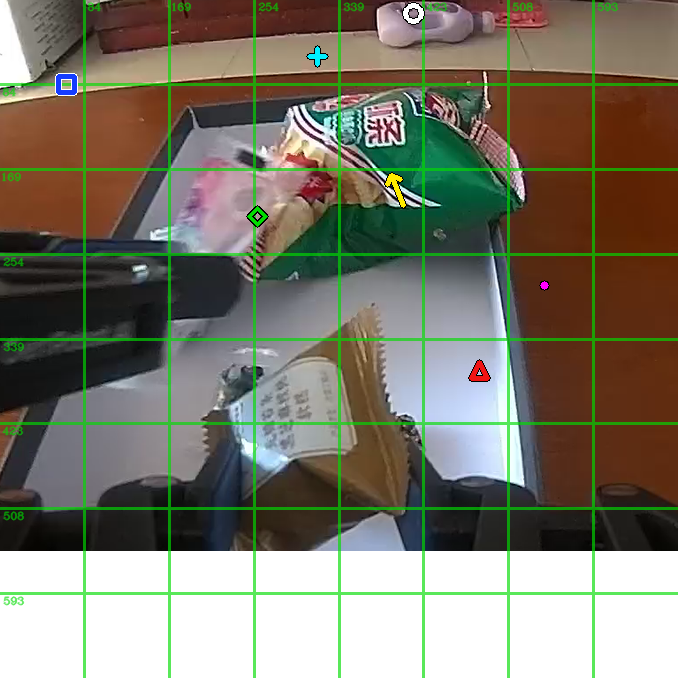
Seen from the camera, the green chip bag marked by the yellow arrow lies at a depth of 26.6 centimeters.
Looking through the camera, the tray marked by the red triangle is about 25.6 centimeters away.
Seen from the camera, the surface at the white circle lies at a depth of 167.1 centimeters.
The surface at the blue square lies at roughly 182.1 centimeters from the camera.
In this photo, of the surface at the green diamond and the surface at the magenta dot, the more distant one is the surface at the magenta dot.
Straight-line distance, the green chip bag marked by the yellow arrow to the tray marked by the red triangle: 8.6 centimeters.
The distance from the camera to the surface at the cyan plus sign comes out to 172.6 centimeters.
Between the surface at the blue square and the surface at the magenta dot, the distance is 187.7 centimeters.
